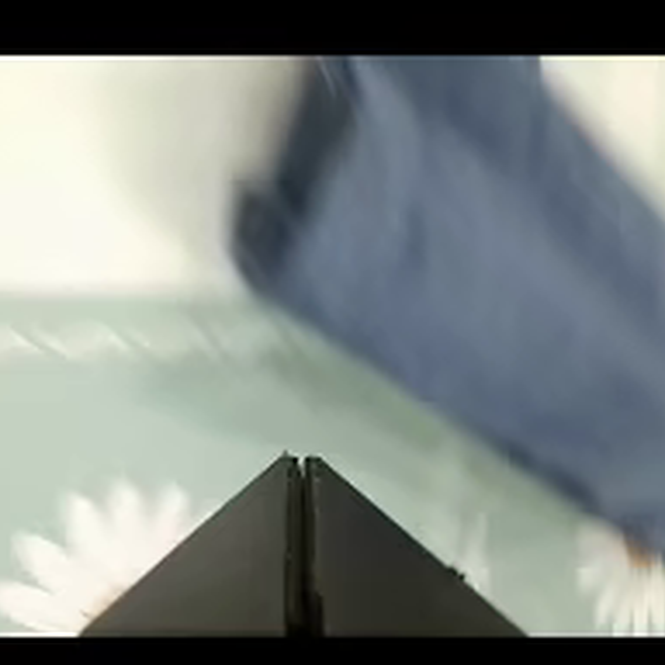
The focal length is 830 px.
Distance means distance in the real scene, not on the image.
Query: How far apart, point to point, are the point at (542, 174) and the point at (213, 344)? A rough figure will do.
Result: roughly 20 cm
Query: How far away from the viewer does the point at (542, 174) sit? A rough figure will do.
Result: roughly 44 cm
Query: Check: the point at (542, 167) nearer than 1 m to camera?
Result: yes
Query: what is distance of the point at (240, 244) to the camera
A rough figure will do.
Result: roughly 35 cm
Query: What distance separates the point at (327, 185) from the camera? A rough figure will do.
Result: roughly 37 cm
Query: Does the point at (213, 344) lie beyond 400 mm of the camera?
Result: no
